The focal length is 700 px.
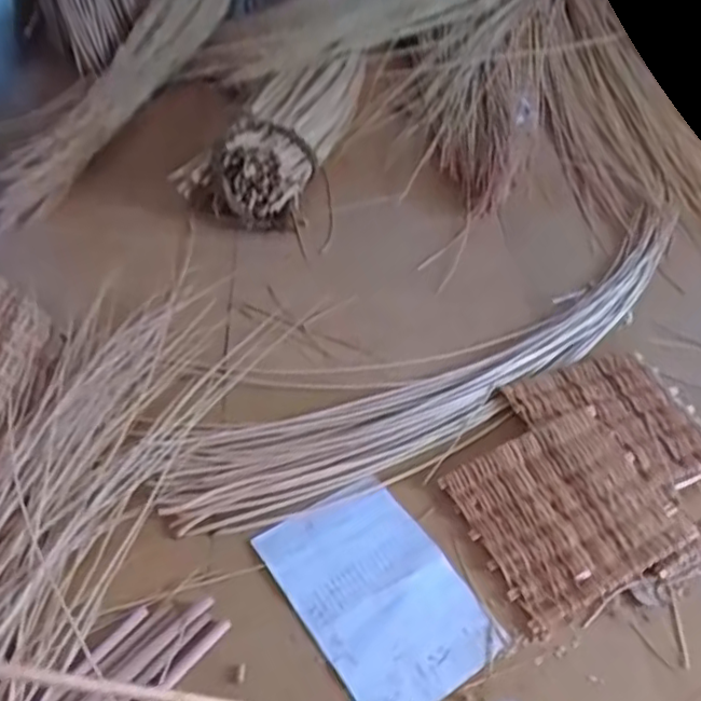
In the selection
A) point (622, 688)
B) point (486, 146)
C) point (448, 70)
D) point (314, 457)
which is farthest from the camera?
point (448, 70)

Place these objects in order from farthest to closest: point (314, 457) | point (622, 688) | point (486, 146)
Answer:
point (486, 146) > point (314, 457) > point (622, 688)

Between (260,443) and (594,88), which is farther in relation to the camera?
(594,88)

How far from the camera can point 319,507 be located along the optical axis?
1.026 metres

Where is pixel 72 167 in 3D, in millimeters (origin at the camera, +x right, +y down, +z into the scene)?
(-590, -389, 1498)

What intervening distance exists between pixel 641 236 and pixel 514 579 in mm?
897

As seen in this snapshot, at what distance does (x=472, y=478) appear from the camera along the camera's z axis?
1.074 m

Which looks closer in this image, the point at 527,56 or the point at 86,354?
the point at 86,354

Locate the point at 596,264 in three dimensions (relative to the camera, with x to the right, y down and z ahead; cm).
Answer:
(51.4, -17.9, 147.1)

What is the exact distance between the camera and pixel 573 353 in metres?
1.282

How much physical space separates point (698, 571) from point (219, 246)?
1002 millimetres

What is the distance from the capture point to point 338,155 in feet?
5.248

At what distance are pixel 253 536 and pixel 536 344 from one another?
24.60 inches

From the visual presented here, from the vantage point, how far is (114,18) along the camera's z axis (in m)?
2.271

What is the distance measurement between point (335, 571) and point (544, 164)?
115.4 cm

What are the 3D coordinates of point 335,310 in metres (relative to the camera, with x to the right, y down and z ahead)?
(-0.027, -0.076, 1.331)

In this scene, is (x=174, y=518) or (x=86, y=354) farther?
(x=86, y=354)

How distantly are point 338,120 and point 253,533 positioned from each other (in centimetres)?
103.3

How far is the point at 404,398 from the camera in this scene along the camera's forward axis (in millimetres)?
1179

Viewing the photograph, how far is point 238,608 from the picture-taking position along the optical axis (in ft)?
3.012

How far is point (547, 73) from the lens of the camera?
2.007m

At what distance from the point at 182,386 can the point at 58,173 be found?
64.5cm

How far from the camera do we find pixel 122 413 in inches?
41.47
